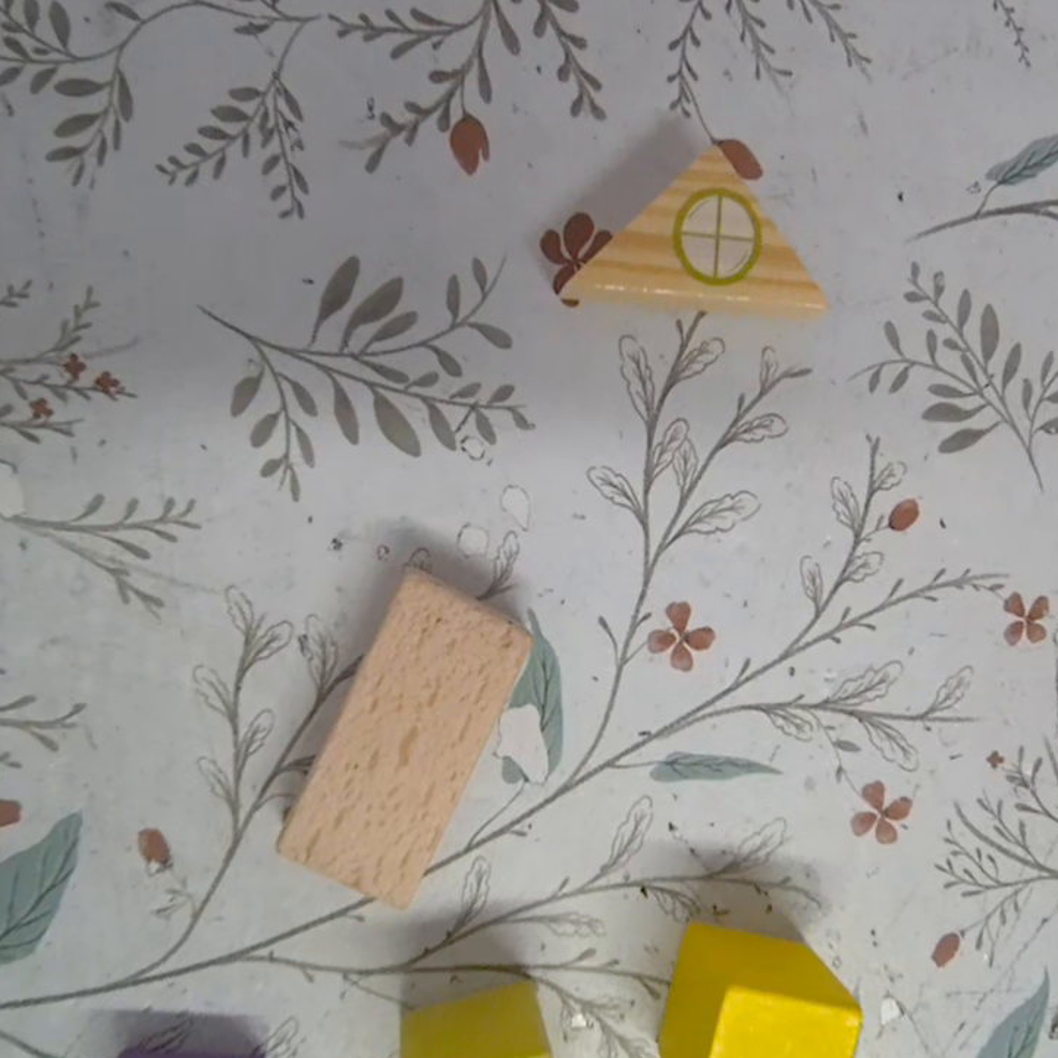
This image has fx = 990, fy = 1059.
[request] I need to know whether the tan block at column 424, row 703 is too wide for fingers that open to 4 centimeters. Is it? Write 1 for yes and 0 for no.
[reply] 0
[request] Horizontal position check: is the wooden triangle right or left of the tan block at column 424, row 703 in the image?
[reply] Right
[request] As seen in the frame, should the tan block at column 424, row 703 be carried up or down to reach the wooden triangle?
[reply] Up
